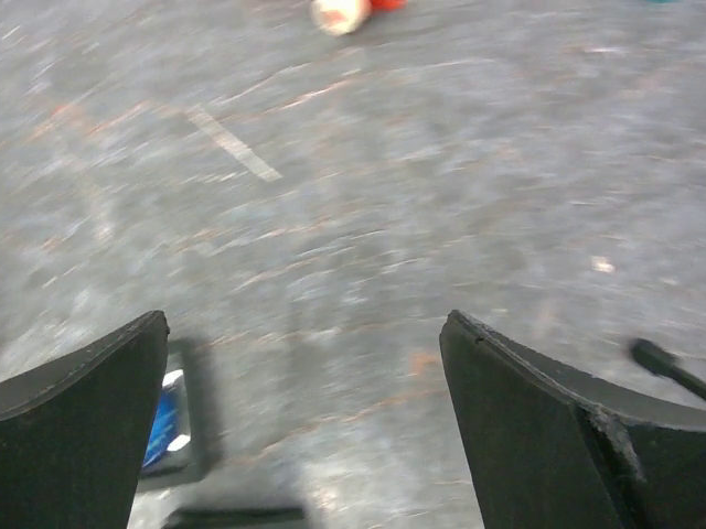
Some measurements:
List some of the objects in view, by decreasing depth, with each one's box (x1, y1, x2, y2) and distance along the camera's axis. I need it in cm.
- white stick: [186, 105, 282, 182]; 28.8 cm
- black plastic part: [137, 342, 211, 493]; 24.2 cm

